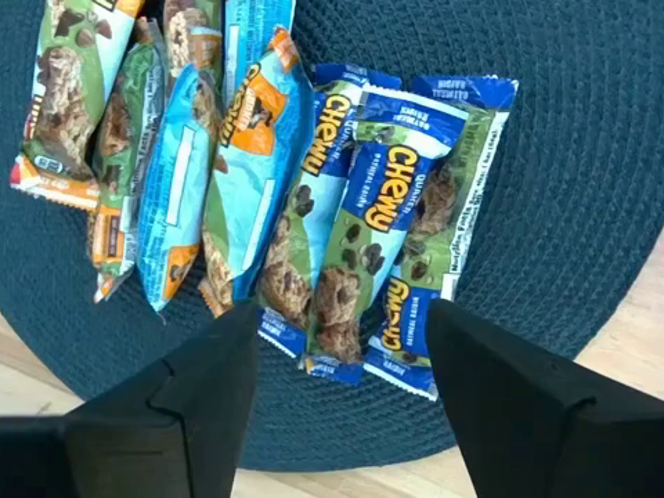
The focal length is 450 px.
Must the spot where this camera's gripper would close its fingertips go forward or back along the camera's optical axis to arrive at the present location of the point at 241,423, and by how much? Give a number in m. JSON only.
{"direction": "back", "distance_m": 0.020}

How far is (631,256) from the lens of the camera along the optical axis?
0.627 feet

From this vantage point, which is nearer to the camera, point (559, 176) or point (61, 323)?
point (559, 176)

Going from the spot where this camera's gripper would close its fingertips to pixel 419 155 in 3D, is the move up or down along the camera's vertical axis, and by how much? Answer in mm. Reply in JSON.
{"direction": "up", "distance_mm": 53}

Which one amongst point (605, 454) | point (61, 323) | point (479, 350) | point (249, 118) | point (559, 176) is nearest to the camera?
point (605, 454)

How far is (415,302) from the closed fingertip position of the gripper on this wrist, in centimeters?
8.8

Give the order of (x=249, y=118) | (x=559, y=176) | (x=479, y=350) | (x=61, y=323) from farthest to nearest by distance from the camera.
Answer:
1. (x=61, y=323)
2. (x=559, y=176)
3. (x=249, y=118)
4. (x=479, y=350)

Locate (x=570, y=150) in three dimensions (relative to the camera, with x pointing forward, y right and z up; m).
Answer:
(0.186, 0.096, 0.040)

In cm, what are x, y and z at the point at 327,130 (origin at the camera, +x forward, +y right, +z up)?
(18.1, -0.2, 4.8)

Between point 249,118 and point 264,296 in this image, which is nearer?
point 249,118

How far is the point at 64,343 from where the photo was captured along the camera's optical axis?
261mm

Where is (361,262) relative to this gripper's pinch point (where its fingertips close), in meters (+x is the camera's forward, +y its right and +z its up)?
(0.076, 0.007, 0.012)

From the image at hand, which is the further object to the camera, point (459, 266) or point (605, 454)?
point (459, 266)

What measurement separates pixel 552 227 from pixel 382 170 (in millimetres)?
79

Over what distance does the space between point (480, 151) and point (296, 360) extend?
0.133 m

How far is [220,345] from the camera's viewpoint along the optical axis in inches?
3.06

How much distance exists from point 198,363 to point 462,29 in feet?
0.568

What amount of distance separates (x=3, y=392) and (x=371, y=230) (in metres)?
0.276

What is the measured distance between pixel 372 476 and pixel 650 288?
0.160 m

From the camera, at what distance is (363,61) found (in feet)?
0.648

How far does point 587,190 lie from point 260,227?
0.136 metres

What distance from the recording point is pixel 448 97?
18.3cm

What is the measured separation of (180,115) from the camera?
17.2 centimetres

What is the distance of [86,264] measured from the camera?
0.813ft

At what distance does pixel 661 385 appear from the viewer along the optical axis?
0.667ft

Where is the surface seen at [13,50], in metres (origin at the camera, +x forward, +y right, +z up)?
(0.230, -0.171, 0.107)

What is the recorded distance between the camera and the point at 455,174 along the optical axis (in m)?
0.181
